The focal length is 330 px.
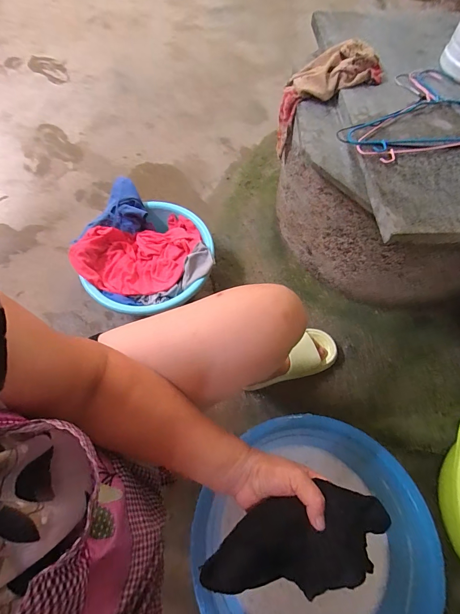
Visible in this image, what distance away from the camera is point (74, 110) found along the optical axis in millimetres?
1228

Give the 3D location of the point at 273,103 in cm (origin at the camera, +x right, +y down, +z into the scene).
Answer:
(16.3, -76.9, 125.2)

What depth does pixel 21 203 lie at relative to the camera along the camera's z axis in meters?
1.04

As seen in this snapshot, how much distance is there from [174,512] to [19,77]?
5.231 ft

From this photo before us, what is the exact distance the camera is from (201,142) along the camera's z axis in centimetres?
117.8

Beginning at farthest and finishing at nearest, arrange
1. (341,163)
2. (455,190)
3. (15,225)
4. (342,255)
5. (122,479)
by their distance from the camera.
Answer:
(15,225)
(342,255)
(341,163)
(455,190)
(122,479)

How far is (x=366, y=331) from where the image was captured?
811mm

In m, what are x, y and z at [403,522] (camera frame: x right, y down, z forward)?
(0.311, 0.385, 0.592)

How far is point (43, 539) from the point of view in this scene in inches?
7.22

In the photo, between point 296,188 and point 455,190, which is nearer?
point 455,190

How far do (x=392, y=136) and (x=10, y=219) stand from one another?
40.98 inches

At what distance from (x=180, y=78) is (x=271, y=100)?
0.40 metres

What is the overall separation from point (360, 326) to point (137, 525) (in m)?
0.67

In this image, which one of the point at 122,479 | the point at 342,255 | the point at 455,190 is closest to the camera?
the point at 122,479

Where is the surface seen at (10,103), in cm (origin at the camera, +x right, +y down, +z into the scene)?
(-80.0, -74.2, 120.9)

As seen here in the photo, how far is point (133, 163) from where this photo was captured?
113.3 cm

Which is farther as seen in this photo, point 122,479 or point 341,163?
point 341,163

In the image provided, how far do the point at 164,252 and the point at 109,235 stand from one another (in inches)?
5.53

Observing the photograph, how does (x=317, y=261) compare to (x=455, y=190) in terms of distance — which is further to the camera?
(x=317, y=261)

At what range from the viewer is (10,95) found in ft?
4.06

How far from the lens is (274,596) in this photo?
0.59 metres

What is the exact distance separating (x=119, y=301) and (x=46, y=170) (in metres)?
0.62

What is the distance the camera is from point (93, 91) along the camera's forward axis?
125.5cm
